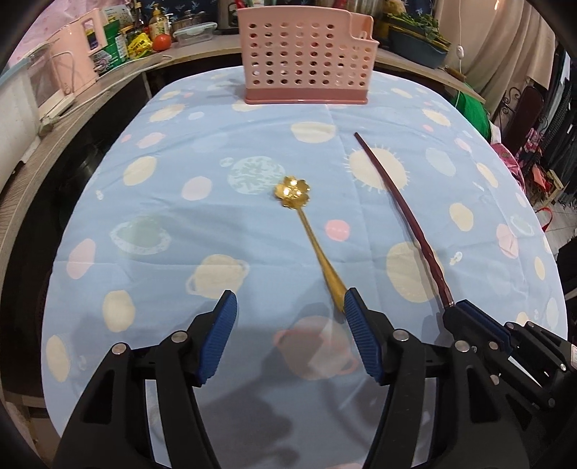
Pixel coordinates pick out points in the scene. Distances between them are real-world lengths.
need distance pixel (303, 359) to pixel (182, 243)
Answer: 0.121 m
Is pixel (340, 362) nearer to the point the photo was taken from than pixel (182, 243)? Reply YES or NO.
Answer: YES
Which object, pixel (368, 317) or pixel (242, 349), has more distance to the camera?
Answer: Pixel (242, 349)
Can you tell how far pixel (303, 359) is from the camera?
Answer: 0.119 m
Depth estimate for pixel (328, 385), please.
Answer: 0.110 m
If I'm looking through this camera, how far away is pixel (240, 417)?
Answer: 0.098 m
